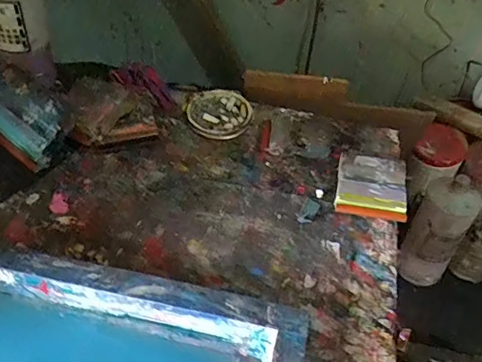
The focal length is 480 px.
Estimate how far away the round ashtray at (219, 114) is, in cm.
74.1
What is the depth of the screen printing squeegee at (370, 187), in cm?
63.1
